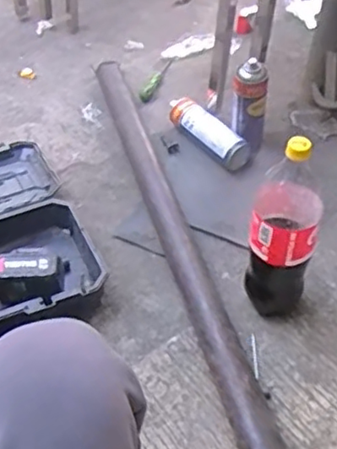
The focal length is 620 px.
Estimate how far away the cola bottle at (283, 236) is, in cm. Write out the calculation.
Endpoints: (303, 136), (265, 316)
Physical size: about 27.4 cm
Size in the image = sqrt((303 - 265)^2 + (316 - 136)^2) = 184 px
Distance from the camera = focal length * physical size / size in the image = 620 * 27.4 / 184 = 92.3 cm
